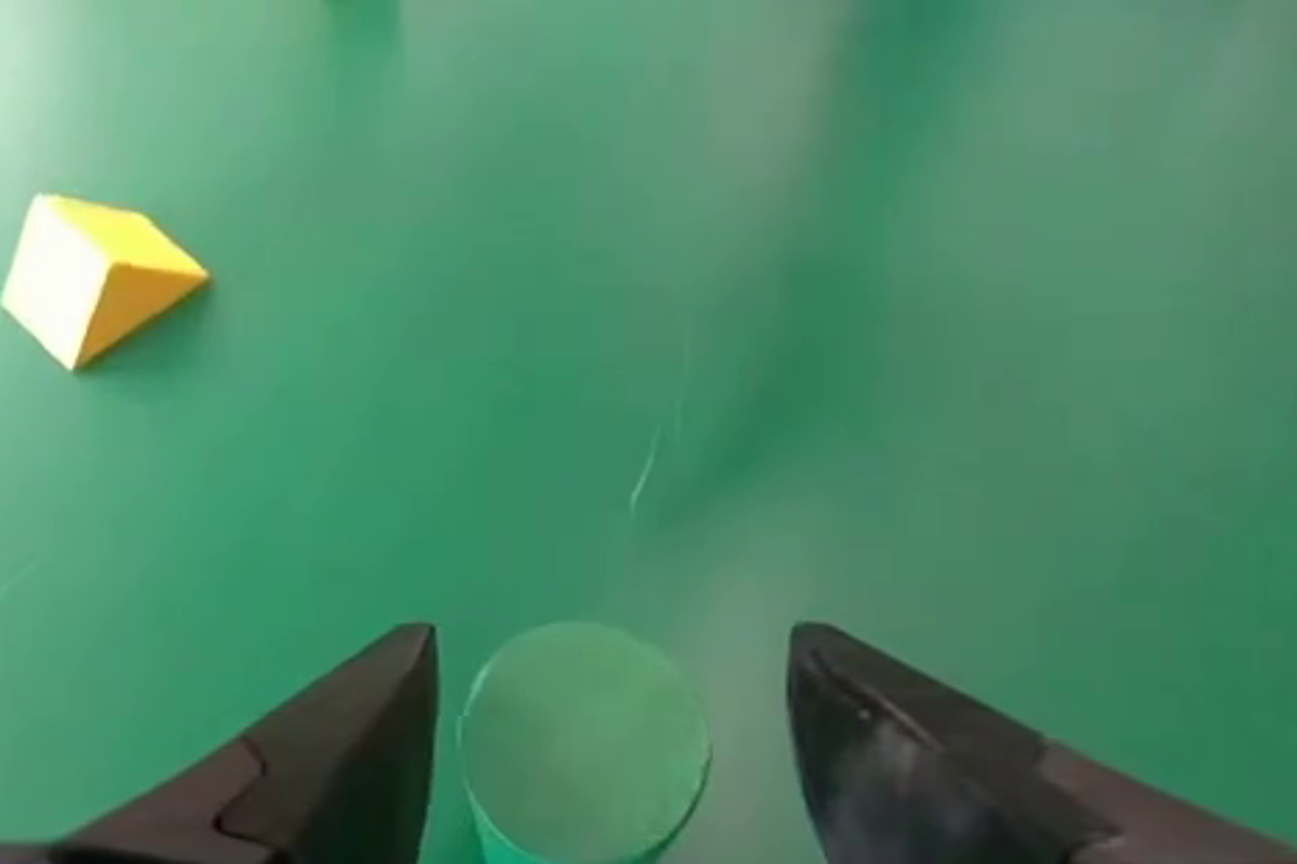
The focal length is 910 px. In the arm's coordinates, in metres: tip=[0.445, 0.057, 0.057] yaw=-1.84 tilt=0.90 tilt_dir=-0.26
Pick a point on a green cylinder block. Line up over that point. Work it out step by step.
Green cylinder block: at (585, 770)
Spot straight below the gripper: (622, 675)
Error right in the image ≈ -0.004 m
Error up in the image ≈ -0.012 m
Image right, in the arm's axes = (cos(yaw), sin(yaw)) = (cos(-1.84), sin(-1.84)) = (-0.266, -0.964)
Image up, in the arm's axes = (-sin(yaw), cos(yaw)) = (0.964, -0.266)
Move = error right · image right + error up · image up = -0.004 · (-0.266, -0.964) + (-0.012) · (0.964, -0.266) = (-0.011, 0.007) m
Target = tip + move = (0.445, 0.057) + (-0.011, 0.007) = (0.434, 0.064) m
Distance to move = √((-0.011)² + 0.007²) = 0.013 m
Lined up to begin with (within 0.02 m)? 0.013 < 0.02, so yes
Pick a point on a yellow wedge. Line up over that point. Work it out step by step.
Yellow wedge: at (96, 275)
Spot straight below the gripper: (622, 675)
Error right in the image ≈ -0.108 m
Error up in the image ≈ 0.107 m
Image right, in the arm's axes = (cos(yaw), sin(yaw)) = (cos(-1.84), sin(-1.84)) = (-0.266, -0.964)
Image up, in the arm's axes = (-sin(yaw), cos(yaw)) = (0.964, -0.266)
Move = error right · image right + error up · image up = -0.108 · (-0.266, -0.964) + 0.107 · (0.964, -0.266) = (0.132, 0.076) m
Target = tip + move = (0.445, 0.057) + (0.132, 0.076) = (0.577, 0.133) m
Distance to move = √(0.132² + 0.076²) = 0.152 m
Lined up to begin with (within 0.02 m)? 0.152 ≥ 0.02, so no
